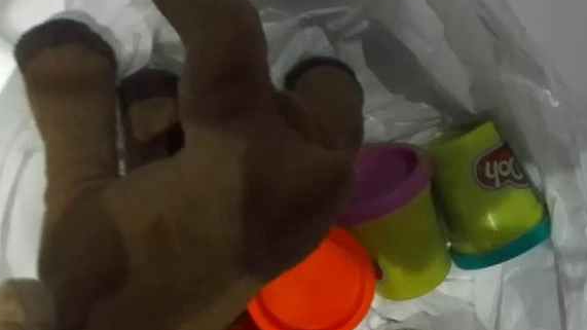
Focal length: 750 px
What is the length of the green can at pixel (486, 193) at its widest or tallest, whichever is longer, in mm? Answer in JSON. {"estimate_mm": 58}
What is the length of the yellow-green can at pixel (409, 250) at its widest or tallest, whichever is longer, in mm? Answer in JSON. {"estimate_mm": 68}
Can you tell how far the brown plush toy at pixel (178, 246) is from the camera, in mm? Answer in JSON. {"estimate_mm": 202}
Let's figure out how wide the green can at pixel (486, 193) is. In mm, please. Answer in JSON. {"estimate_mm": 41}
Tell me the distance from the viewpoint to the plastic bag at pixel (582, 296). In mm, please. Answer in JSON. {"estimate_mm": 321}
